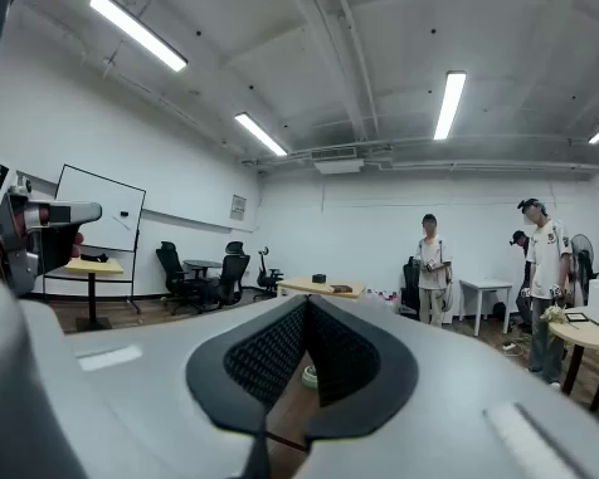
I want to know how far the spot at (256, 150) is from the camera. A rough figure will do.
around 161 in
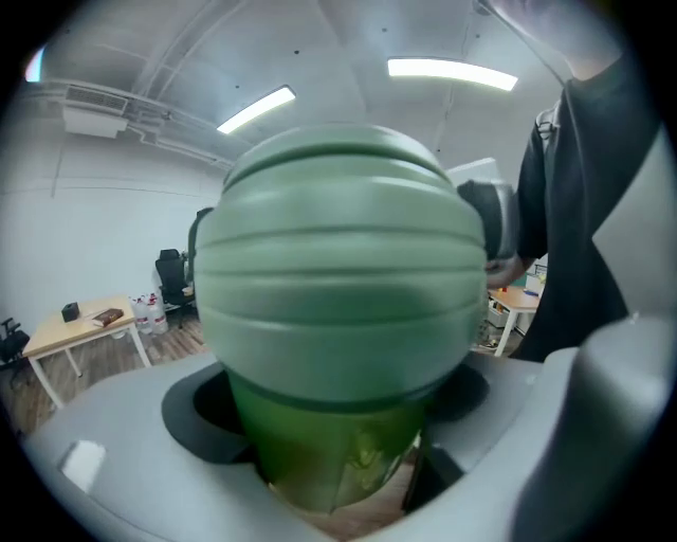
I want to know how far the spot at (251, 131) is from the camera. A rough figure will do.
around 100 in
